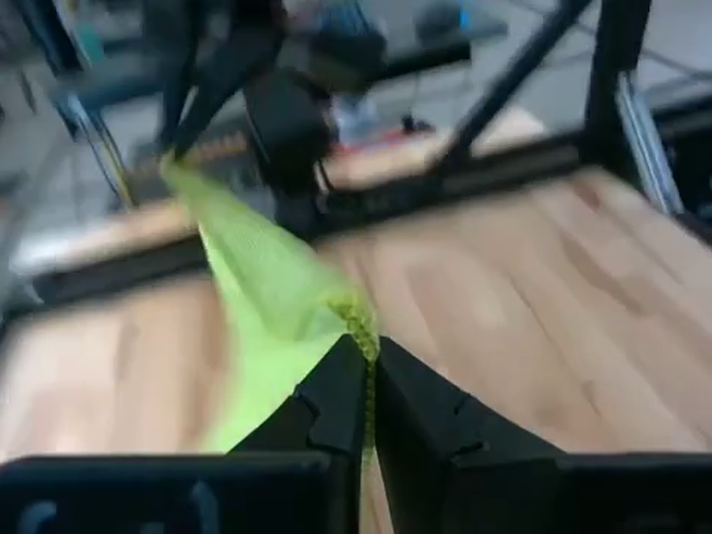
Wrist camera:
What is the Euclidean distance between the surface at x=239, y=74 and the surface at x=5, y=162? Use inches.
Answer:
~137.6in.
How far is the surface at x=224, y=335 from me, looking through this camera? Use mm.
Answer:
~466mm.
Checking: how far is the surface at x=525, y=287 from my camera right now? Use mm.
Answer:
~460mm.
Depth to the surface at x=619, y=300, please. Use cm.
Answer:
~43.2cm.
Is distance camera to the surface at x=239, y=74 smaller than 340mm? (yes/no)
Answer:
Yes.
